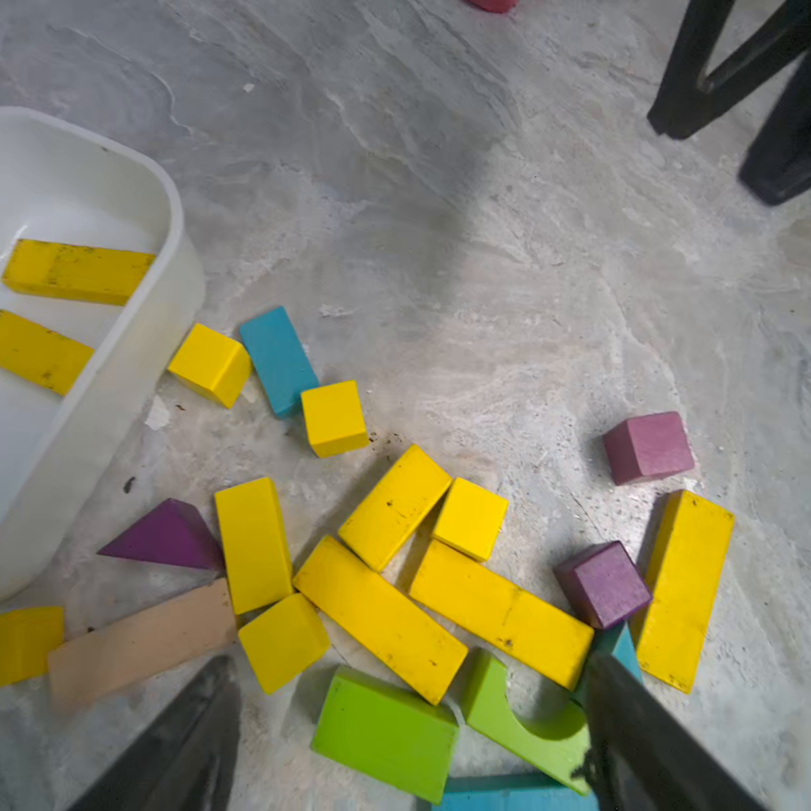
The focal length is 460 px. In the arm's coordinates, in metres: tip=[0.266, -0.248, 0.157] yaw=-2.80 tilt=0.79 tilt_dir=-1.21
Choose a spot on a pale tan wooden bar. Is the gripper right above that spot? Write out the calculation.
Pale tan wooden bar: at (143, 643)
Going straight down, the gripper lands at: (416, 614)
Gap right in the image ≈ -0.133 m
Gap up in the image ≈ -0.012 m
Image right, in the arm's axes = (cos(yaw), sin(yaw)) = (cos(-2.80), sin(-2.80)) = (-0.942, -0.335)
Image up, in the arm's axes = (-sin(yaw), cos(yaw)) = (0.335, -0.942)
Move = gap right × image right + gap up × image up = -0.133 × (-0.942, -0.335) + (-0.012) × (0.335, -0.942) = (0.121, 0.056) m
Target = tip + move = (0.266, -0.248) + (0.121, 0.056) = (0.387, -0.192) m
Distance to move = √(0.121² + 0.056²) = 0.133 m
Lined up (within 0.02 m)? 0.133 ≥ 0.02, so no
